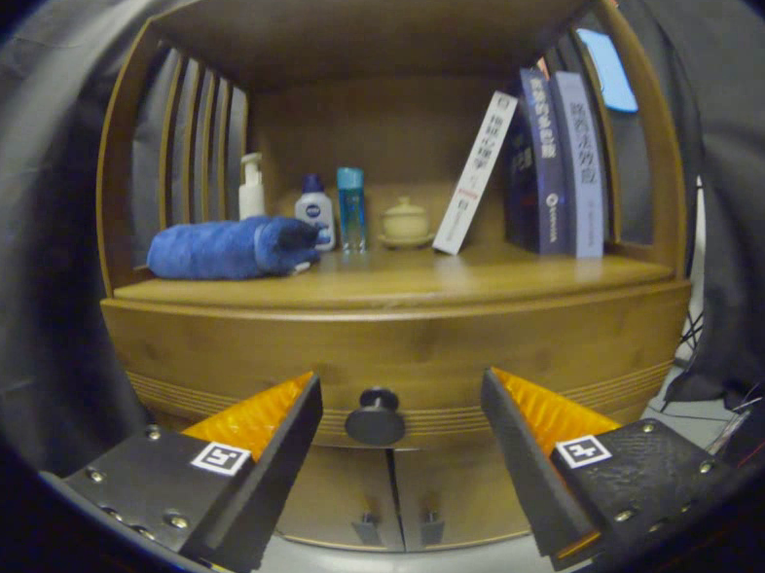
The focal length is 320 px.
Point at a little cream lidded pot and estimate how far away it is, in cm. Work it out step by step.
Location: (405, 222)
Endpoints: (382, 223), (429, 223)
Size in pixels = 429 − 382 = 47 px
Physical size ≈ 6.7 cm
Depth = focal length × physical size / size in pixels = 320 × 6.7 / 47 = 45.6 cm
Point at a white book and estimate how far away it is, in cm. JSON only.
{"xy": [476, 173], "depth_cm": 37.0}
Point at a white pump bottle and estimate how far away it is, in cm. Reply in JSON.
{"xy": [250, 187], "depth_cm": 44.9}
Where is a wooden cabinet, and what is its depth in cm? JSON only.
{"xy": [395, 350], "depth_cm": 19.7}
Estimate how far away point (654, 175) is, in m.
0.221
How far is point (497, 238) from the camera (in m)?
0.532
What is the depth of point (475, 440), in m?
0.201
